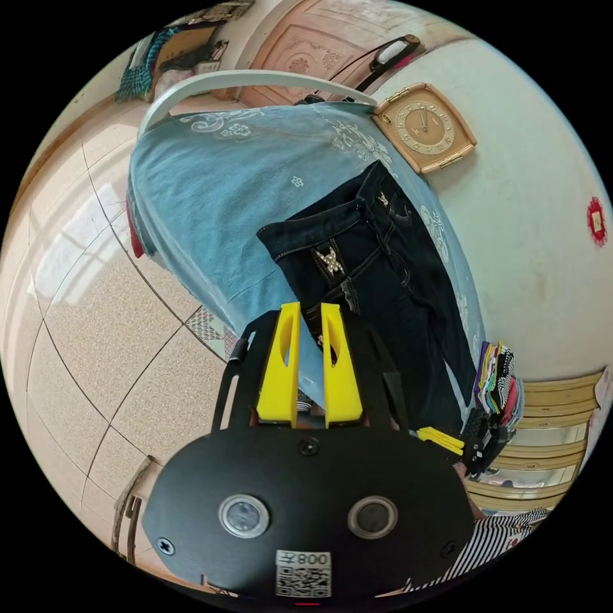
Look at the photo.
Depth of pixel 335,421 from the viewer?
2.4in
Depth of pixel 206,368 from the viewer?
22.9in
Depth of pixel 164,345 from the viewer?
20.5in
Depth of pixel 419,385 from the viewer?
13.3in
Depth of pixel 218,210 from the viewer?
7.0in
